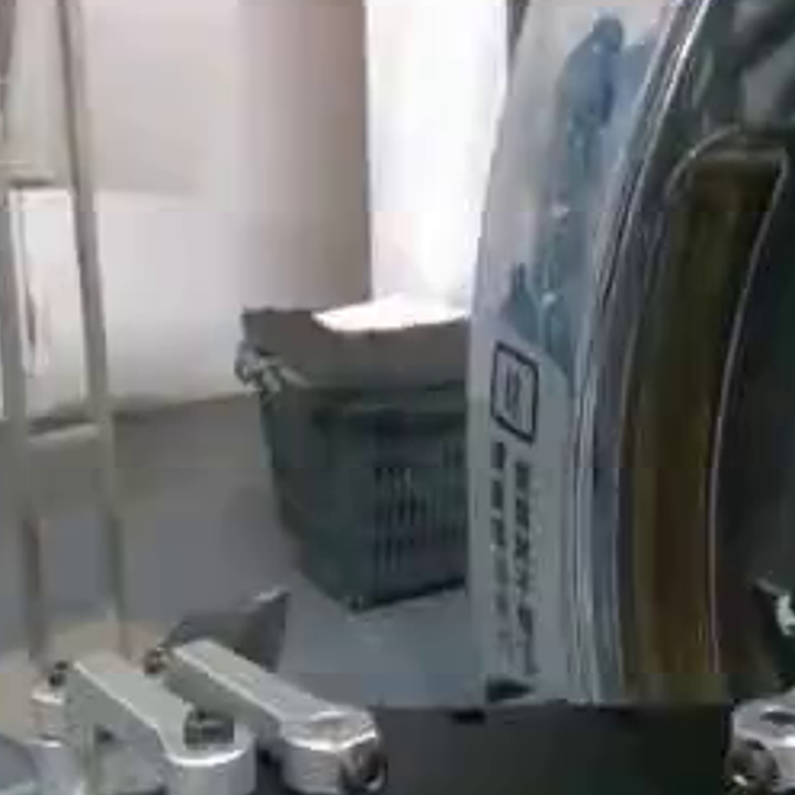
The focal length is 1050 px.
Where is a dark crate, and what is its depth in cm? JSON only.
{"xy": [360, 395], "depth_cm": 157.2}
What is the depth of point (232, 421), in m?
3.029
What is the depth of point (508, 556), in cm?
28.0
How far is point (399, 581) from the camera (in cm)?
167.9
